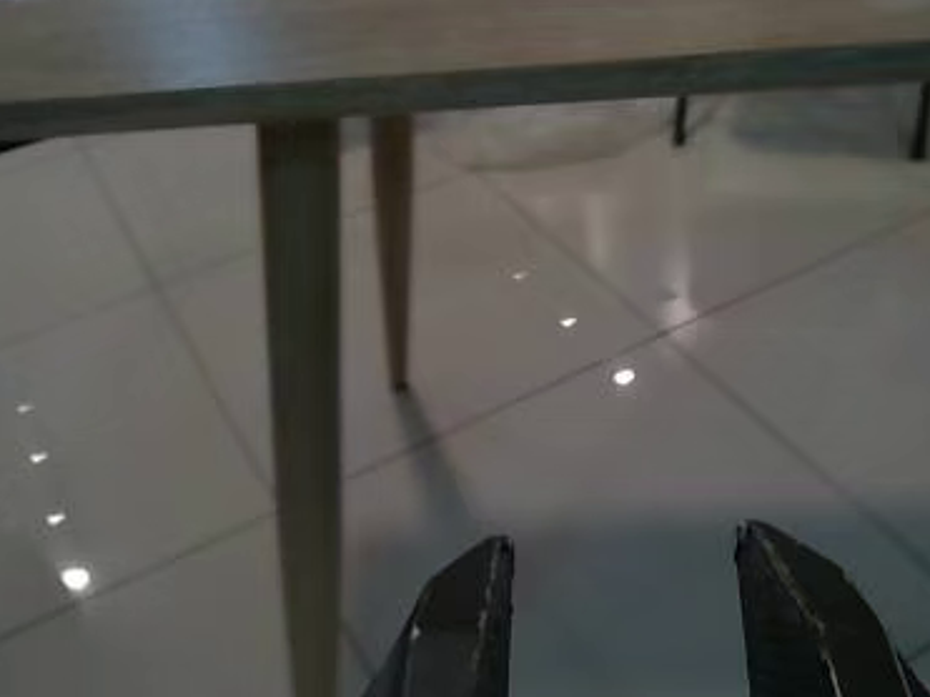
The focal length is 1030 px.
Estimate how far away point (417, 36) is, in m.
0.408
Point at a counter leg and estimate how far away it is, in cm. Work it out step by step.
Pixel: (302, 389)
Endpoints: (271, 450), (339, 449)
Span in the image = sqrt((339 - 271)^2 + (450 - 449)^2) = 68 px
Actual span: about 4.1 cm
Distance = focal length * actual span / span in the image = 1030 * 4.1 / 68 = 62.1 cm
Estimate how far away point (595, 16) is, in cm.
41.2
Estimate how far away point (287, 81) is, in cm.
38.6
